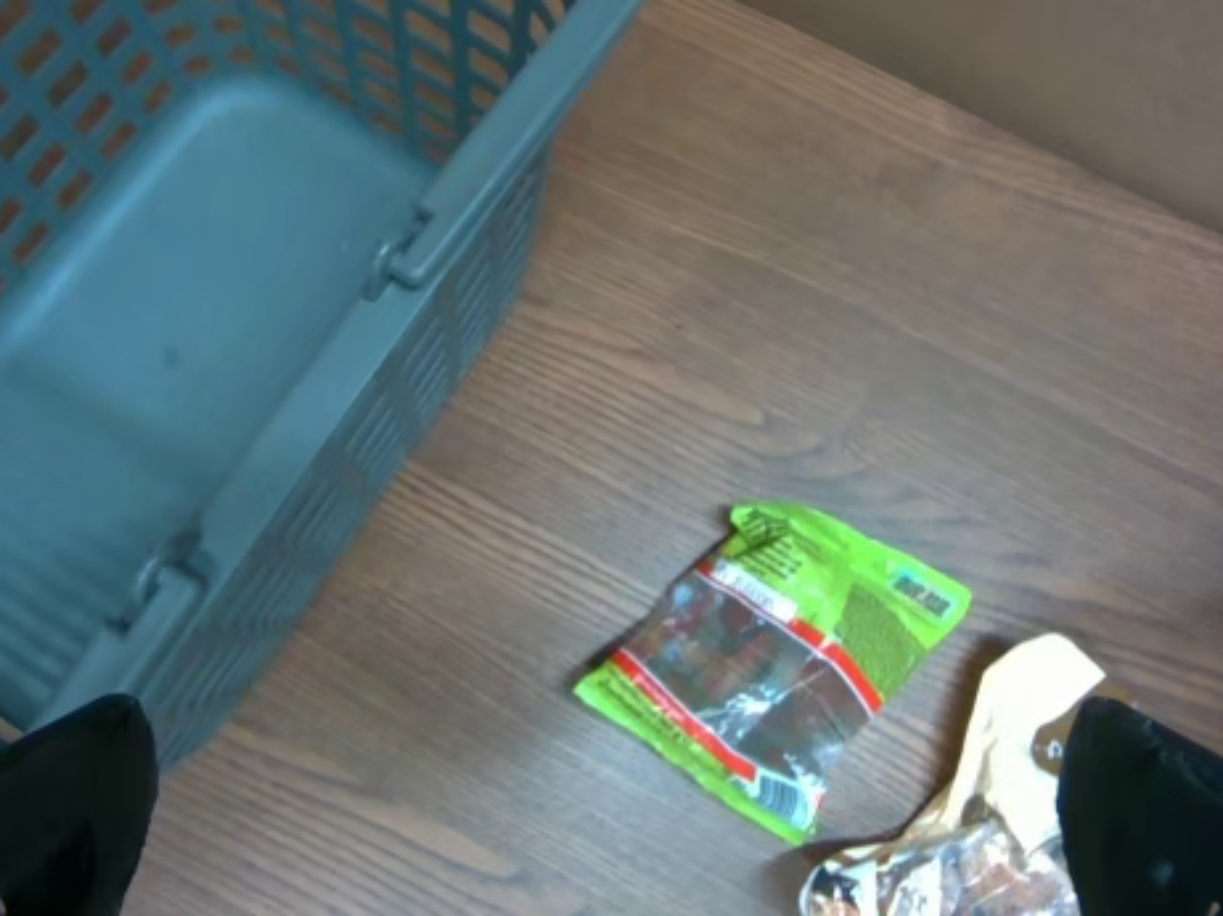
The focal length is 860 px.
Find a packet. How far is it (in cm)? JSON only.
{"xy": [792, 628], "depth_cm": 44.3}
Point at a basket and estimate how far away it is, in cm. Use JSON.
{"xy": [146, 186], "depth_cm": 50.8}
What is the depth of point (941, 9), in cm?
52.5
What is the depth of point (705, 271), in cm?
53.2
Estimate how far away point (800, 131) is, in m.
0.56
